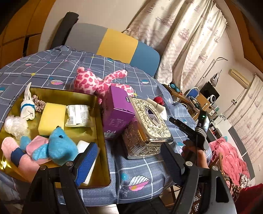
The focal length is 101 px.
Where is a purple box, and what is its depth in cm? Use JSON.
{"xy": [117, 112], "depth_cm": 22.0}
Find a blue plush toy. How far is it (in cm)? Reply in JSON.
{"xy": [59, 148], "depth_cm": 13.0}
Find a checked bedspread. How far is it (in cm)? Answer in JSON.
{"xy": [141, 166], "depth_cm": 26.3}
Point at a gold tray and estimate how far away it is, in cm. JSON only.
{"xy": [100, 131], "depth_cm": 24.6}
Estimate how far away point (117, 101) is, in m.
0.23
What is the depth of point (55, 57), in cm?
51.7
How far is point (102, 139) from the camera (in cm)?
22.5
